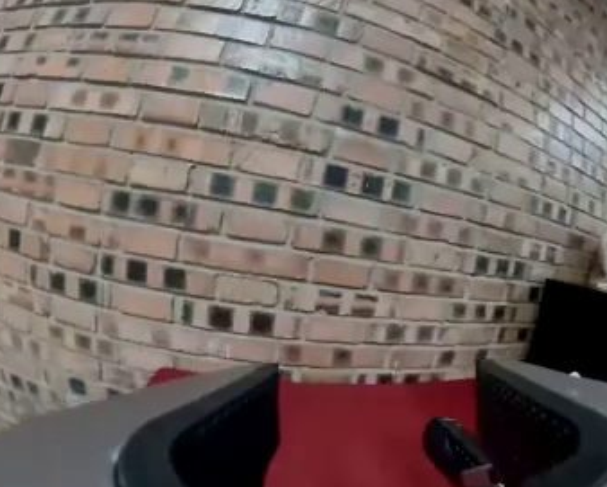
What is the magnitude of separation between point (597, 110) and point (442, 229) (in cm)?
87.3

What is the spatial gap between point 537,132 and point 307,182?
66.4 cm

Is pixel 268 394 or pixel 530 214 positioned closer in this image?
pixel 268 394

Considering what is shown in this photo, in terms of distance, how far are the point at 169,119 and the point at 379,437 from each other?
0.706m

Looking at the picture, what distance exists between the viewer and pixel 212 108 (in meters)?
0.484

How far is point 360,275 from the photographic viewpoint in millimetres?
532

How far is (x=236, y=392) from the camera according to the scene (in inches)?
2.62

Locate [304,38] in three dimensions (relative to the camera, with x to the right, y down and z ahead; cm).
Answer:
(-1.9, -41.1, 48.0)

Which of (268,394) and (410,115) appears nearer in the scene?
(268,394)

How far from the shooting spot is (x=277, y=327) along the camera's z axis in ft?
1.737

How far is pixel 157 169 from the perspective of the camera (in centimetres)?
48.7

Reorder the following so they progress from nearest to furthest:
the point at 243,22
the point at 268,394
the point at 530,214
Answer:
the point at 268,394 → the point at 243,22 → the point at 530,214

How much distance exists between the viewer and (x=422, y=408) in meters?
0.500

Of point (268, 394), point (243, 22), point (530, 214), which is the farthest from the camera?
point (530, 214)

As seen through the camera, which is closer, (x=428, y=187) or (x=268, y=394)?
(x=268, y=394)

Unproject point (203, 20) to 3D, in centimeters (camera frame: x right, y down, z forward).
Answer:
(-22.3, -43.5, 46.1)

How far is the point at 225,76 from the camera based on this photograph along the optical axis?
478mm

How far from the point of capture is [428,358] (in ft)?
1.857

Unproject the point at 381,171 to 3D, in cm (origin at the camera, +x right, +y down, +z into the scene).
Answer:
(15.2, -14.6, 51.7)

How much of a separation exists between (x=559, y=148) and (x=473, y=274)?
0.509m

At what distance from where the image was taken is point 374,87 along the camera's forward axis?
1.639 feet

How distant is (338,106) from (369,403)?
61.5 centimetres

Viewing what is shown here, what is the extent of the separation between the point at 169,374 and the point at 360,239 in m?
0.466
